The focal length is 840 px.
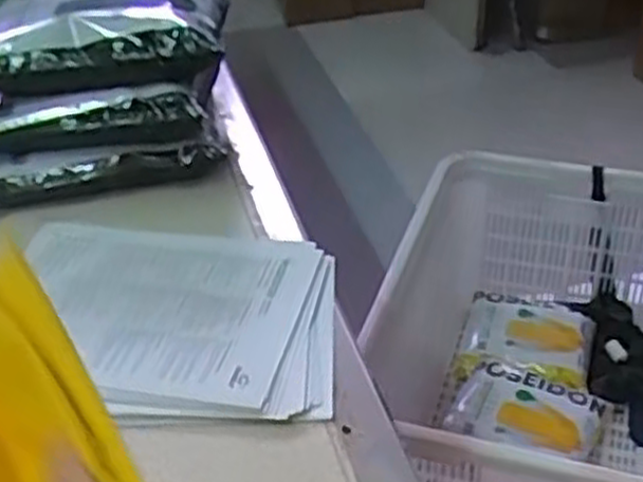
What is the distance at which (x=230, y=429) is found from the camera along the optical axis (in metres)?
0.654

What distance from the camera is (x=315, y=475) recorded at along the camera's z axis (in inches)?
24.50

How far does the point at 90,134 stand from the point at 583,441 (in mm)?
1329

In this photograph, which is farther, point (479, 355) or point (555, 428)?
point (479, 355)

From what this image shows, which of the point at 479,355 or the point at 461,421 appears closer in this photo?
the point at 461,421

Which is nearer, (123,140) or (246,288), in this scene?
(246,288)

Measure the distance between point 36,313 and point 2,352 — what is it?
0.020 meters

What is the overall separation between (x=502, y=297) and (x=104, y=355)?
1557mm

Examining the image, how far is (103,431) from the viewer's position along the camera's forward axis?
1.088 ft

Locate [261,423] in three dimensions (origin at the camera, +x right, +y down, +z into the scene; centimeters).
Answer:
(-4.6, 14.2, 65.8)

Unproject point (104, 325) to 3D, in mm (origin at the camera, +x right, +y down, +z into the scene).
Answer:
(-199, 77, 774)

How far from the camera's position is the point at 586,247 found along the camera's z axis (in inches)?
82.29

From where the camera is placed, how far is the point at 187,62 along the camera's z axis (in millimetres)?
868

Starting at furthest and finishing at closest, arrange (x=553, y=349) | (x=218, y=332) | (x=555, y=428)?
(x=553, y=349), (x=555, y=428), (x=218, y=332)

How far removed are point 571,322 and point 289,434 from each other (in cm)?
152.7

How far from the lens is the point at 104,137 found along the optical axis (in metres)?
0.916

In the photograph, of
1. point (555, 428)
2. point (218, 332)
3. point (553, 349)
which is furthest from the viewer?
point (553, 349)

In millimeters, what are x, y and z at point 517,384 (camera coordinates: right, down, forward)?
(427, 312, 1836)

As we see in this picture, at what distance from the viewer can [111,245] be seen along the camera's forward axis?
2.820 ft

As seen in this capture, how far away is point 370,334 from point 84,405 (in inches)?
58.72

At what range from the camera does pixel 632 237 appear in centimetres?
204.7

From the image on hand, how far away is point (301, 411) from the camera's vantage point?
66.8 cm

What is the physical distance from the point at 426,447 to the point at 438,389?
2.132 feet
